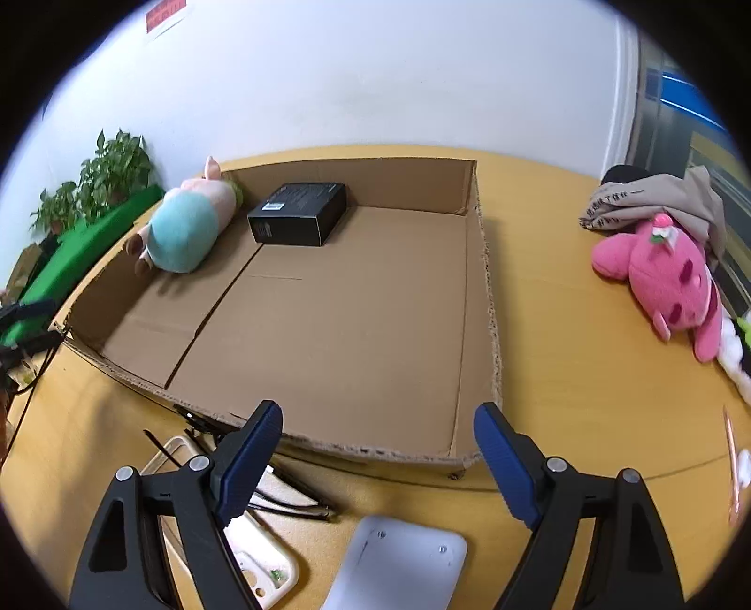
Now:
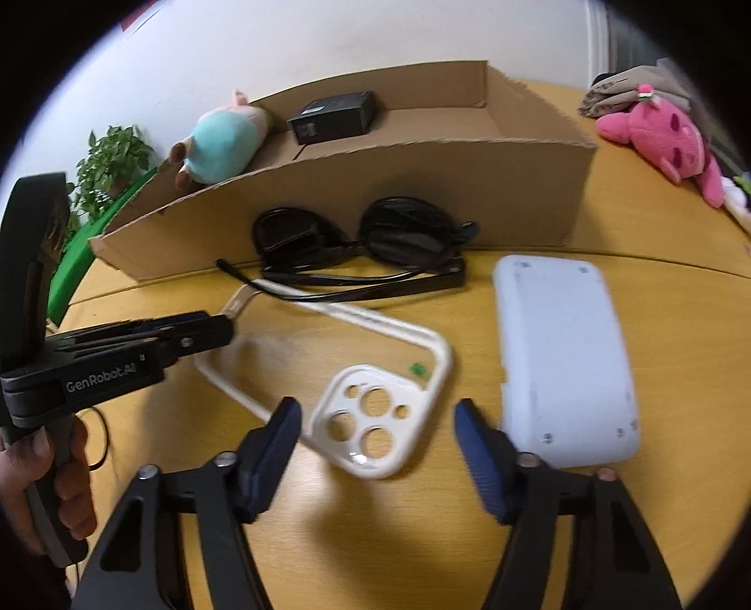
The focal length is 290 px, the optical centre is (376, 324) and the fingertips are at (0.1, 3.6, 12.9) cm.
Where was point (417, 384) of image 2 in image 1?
[273, 583]
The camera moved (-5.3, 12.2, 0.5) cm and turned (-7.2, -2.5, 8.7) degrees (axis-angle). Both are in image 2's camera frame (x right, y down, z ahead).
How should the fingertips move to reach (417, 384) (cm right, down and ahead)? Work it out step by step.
Match in image 1: (273, 583)
Lens distortion: too large to triangulate
Estimated depth ≈ 13.4 cm
Right of the camera = (x − centre x) × depth / focal length = (417 − 376) × 13.4 / 290 = 1.9 cm
Down from the camera = (y − centre y) × depth / focal length = (384 − 324) × 13.4 / 290 = 2.8 cm
From the fingertips = (right, down, depth) − fingertips = (1.9, 2.8, 13.4) − (0.1, 3.6, 12.9) = (1.8, -0.8, 0.5) cm
Would closing now pinch that exact spot? maybe
